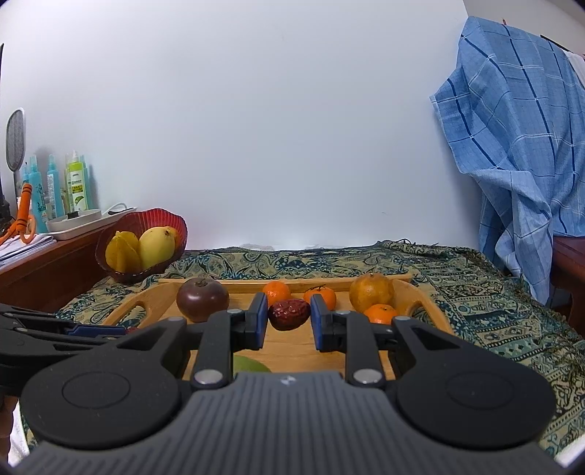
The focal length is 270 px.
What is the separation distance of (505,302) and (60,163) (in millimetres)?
1138

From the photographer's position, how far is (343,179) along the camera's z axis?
2.168 ft

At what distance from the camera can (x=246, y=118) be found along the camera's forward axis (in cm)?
64.7

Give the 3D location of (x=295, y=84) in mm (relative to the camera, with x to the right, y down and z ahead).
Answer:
(15, -374, 613)

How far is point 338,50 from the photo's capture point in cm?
57.6

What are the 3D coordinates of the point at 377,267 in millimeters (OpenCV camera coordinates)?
(158, 61, 470)

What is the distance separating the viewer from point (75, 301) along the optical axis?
392 mm

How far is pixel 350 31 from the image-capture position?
55.7cm

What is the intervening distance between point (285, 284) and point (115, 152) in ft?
2.35

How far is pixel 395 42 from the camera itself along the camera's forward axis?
1.797 ft

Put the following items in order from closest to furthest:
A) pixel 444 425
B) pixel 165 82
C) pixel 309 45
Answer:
pixel 444 425
pixel 309 45
pixel 165 82

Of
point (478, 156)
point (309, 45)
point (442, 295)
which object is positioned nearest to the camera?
point (442, 295)

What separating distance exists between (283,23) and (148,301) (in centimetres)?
71.8

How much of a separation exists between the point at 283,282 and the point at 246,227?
399mm

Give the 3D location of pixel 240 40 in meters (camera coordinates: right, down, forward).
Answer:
(-0.133, -0.519, 0.591)

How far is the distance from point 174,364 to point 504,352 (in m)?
0.31

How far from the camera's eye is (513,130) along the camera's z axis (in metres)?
0.42

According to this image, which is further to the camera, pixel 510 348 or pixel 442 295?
pixel 442 295

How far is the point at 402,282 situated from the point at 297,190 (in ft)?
1.36

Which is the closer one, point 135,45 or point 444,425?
point 444,425

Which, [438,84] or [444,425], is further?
[438,84]

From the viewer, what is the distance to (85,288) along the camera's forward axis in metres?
0.48

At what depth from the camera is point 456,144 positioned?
1.800ft
